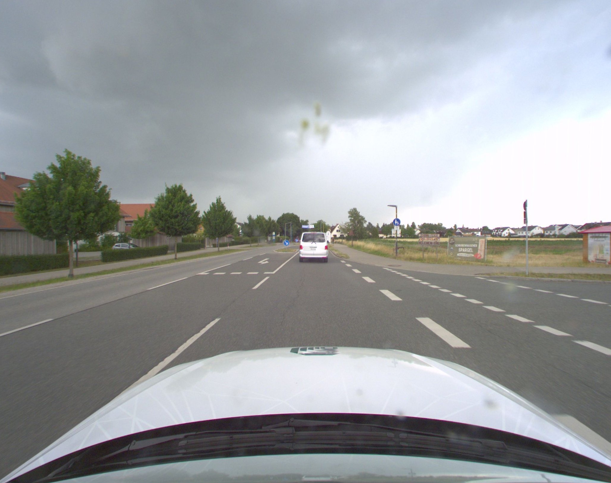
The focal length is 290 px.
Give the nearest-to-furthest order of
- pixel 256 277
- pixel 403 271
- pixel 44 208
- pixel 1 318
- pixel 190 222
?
pixel 1 318, pixel 256 277, pixel 403 271, pixel 44 208, pixel 190 222

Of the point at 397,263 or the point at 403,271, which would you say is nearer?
the point at 403,271

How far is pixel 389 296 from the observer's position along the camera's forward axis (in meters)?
7.42

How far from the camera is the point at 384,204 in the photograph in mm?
22581

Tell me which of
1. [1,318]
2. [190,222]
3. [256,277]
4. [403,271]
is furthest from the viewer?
[190,222]

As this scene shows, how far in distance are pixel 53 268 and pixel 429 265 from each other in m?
26.2

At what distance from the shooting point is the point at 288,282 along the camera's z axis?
1006 cm

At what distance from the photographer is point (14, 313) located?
21.5ft

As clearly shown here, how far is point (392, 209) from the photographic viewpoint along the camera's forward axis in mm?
22391

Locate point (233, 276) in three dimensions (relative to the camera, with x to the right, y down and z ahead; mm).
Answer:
(-2942, 1395, 11875)

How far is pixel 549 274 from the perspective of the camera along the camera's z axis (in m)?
12.2

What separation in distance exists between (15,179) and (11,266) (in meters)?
30.3

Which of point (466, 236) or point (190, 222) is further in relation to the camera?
point (190, 222)

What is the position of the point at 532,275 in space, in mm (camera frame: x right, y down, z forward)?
(9584, 1402, 12100)

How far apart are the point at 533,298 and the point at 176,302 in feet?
29.3

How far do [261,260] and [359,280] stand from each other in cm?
1102

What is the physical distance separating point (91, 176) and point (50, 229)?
137 inches

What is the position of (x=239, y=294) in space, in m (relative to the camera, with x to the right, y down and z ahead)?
(-1.81, 1.43, 8.00)

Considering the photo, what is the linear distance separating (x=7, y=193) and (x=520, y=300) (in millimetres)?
49229

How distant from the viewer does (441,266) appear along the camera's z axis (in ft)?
52.3

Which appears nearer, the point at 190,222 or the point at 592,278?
the point at 592,278

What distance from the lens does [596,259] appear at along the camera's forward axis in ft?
57.0

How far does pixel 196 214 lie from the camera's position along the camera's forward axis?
27.8 meters
